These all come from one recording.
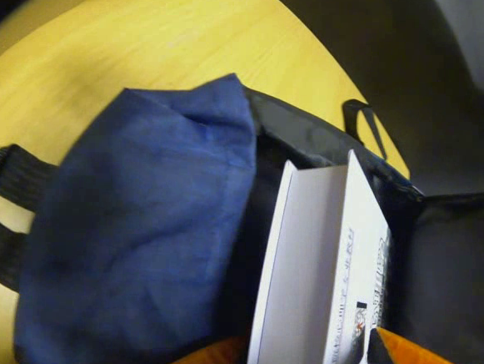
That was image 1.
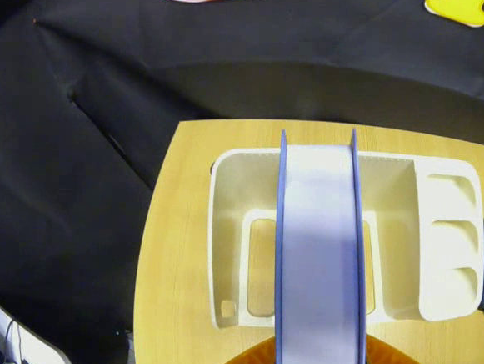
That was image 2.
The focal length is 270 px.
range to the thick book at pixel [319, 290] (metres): 0.10
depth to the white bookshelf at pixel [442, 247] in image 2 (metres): 0.23
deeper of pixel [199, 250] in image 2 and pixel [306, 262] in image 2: pixel [199, 250] in image 2
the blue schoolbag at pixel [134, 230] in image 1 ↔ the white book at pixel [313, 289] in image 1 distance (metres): 0.09
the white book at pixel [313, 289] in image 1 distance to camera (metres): 0.09
